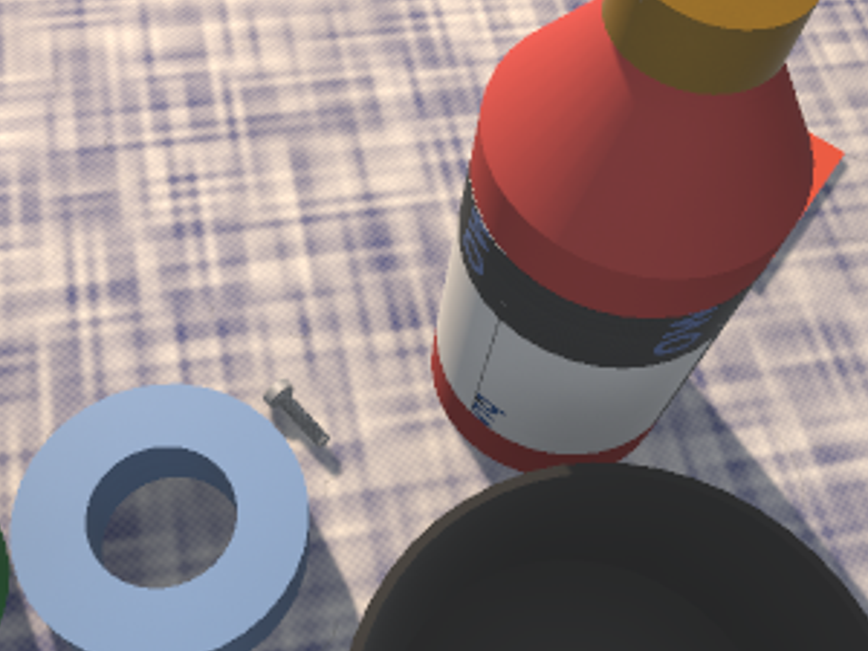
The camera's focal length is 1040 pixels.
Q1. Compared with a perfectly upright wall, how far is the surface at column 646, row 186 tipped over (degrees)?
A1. 34

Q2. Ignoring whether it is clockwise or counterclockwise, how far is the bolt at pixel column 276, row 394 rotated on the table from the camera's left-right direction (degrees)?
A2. 47

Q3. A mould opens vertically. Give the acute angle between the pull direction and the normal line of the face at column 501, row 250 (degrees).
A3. 89

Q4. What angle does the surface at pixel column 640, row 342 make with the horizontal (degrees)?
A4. 90

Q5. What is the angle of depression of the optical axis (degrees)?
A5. 60

